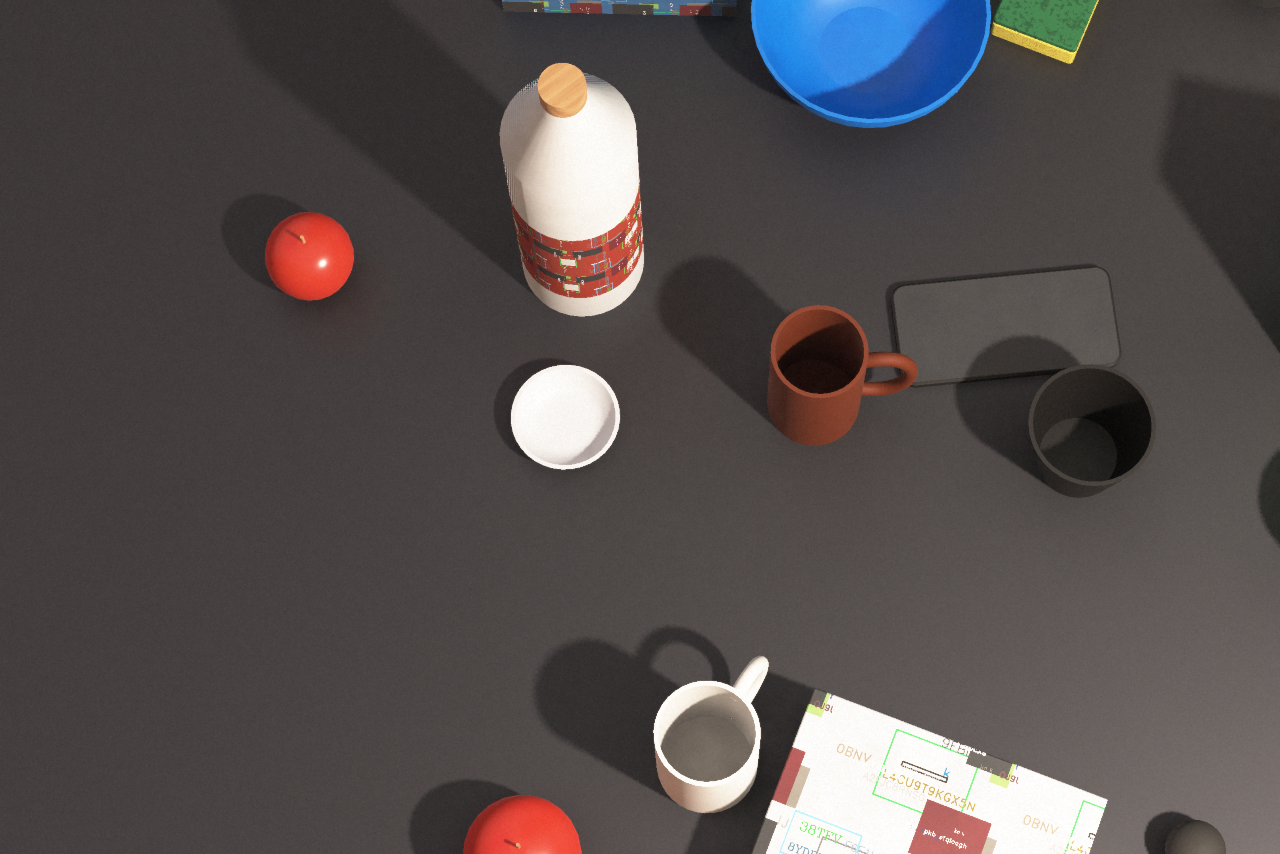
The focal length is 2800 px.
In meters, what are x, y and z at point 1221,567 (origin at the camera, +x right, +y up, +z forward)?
(0.404, -0.098, 1.941)

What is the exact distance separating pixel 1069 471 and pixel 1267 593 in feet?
0.523

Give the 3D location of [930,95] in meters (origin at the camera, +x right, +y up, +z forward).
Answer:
(0.210, 0.240, 2.021)

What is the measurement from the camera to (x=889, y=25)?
2.059 meters

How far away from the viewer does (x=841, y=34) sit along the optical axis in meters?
2.058

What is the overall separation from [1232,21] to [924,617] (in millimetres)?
507

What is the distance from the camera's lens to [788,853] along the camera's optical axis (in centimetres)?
183.3

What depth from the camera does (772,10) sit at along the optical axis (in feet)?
6.664

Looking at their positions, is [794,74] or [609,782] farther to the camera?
[794,74]

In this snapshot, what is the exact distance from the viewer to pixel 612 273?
1.937 metres

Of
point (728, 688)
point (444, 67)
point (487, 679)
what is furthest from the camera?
point (444, 67)

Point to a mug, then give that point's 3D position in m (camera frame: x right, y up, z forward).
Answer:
(710, 741), at (0.048, -0.215, 1.911)

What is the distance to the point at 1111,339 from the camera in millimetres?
1982

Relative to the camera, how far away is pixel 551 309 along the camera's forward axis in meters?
2.007

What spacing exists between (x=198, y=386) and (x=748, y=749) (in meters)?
0.470

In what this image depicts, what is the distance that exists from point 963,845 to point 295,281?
0.605 m

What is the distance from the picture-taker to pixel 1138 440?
191.6 centimetres

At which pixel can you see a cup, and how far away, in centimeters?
[1090, 429], 196.8 centimeters
